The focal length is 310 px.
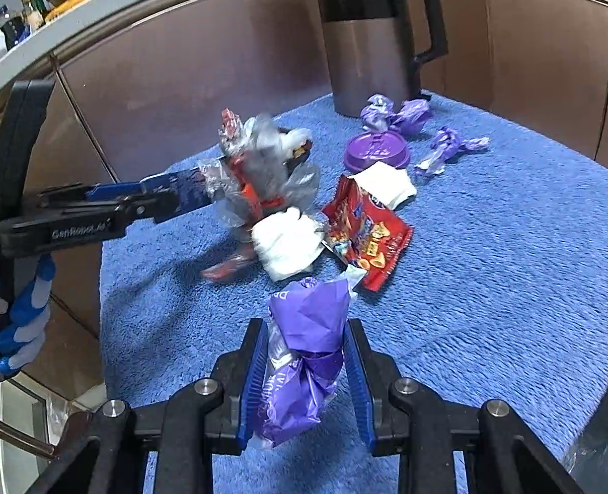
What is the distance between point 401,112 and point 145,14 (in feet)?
1.369

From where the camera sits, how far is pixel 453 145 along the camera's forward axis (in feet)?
1.037

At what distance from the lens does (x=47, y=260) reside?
0.538ft

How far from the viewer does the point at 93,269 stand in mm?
514

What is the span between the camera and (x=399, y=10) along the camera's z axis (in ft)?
1.109

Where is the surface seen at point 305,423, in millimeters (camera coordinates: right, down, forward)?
(1, 61, 95)

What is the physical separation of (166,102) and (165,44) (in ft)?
0.331

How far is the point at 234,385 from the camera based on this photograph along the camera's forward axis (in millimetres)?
75

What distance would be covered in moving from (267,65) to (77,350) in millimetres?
745

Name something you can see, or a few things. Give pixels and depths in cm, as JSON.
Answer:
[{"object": "purple lid", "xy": [375, 149], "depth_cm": 34.6}, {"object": "small red scrap", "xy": [227, 271], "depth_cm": 26.9}, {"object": "purple bag", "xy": [305, 363], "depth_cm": 10.4}, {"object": "red snack packet", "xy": [368, 237], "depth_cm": 23.5}]

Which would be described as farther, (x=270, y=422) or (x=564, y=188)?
(x=564, y=188)

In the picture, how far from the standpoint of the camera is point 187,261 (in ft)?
1.010

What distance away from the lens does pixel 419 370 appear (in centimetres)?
17.6

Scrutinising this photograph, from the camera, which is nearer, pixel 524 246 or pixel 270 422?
pixel 270 422

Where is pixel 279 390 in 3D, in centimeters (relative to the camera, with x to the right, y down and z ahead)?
(-0.8, 4.8, 9.6)

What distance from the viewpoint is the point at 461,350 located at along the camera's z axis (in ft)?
0.580

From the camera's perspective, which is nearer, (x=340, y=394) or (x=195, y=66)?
(x=340, y=394)

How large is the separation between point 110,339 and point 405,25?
0.550 meters
